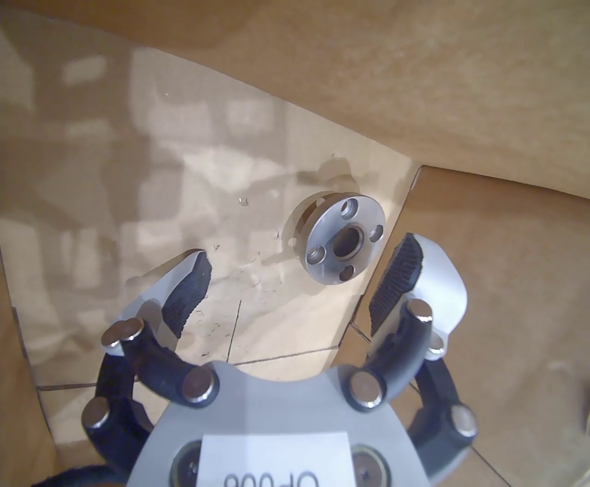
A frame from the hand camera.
the spot at pixel column 360, row 292-the spot at pixel column 486, row 226 closer to camera	The spot at pixel column 486, row 226
distance from camera to the metal flange at column 346, row 245	13.7 cm
viewer distance to the spot at pixel column 196, row 276	9.8 cm
the spot at pixel column 416, row 153 distance from viewpoint	13.4 cm
the metal flange at column 346, row 245 → the spot at pixel column 410, row 405 length	12.2 cm
line length the spot at pixel column 80, row 145 to the spot at pixel column 196, row 276	6.9 cm
